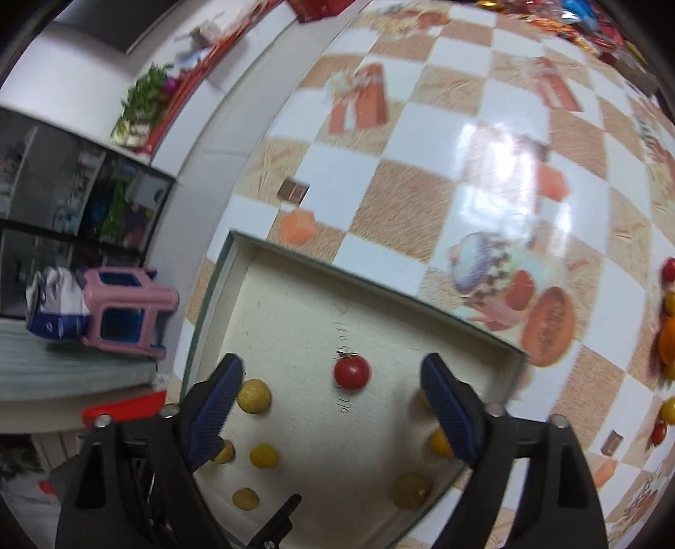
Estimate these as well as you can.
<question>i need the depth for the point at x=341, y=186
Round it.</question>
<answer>7 inches</answer>
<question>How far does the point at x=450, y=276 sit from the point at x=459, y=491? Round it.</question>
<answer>6 inches</answer>
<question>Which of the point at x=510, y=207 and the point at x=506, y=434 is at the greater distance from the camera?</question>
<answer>the point at x=510, y=207</answer>
